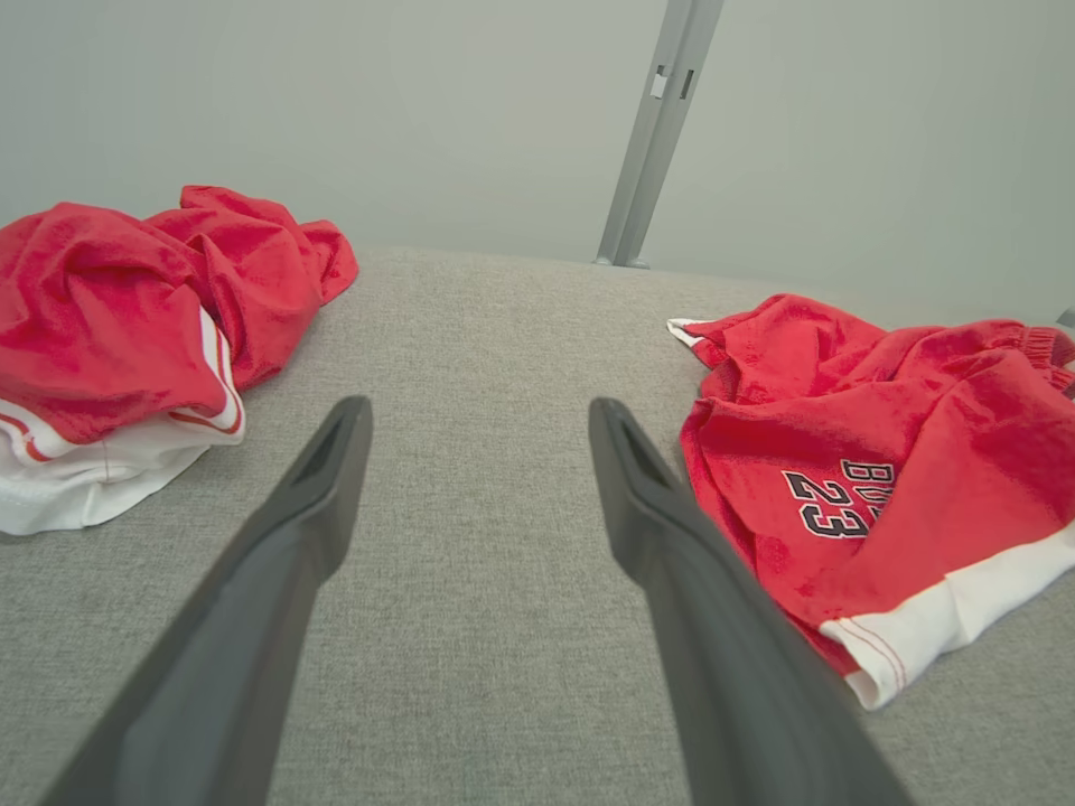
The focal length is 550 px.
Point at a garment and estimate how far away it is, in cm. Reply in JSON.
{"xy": [913, 483], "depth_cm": 22.9}
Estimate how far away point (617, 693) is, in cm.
17.1
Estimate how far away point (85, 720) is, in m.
0.147
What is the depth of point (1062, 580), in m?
0.224
